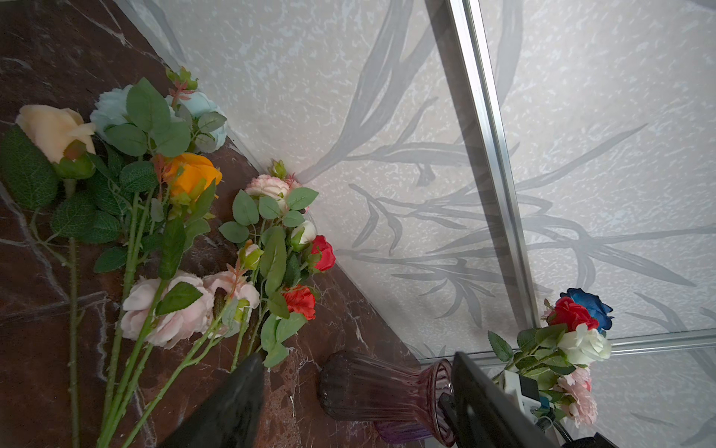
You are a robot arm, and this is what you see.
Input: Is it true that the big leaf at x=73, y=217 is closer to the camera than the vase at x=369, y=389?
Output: yes
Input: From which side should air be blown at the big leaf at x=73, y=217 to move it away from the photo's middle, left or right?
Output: right
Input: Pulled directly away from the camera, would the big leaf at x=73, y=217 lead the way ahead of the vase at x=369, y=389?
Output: no
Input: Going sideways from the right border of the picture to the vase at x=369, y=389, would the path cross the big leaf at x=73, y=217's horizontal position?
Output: no
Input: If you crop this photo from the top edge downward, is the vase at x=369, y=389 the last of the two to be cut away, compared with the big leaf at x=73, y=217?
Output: yes
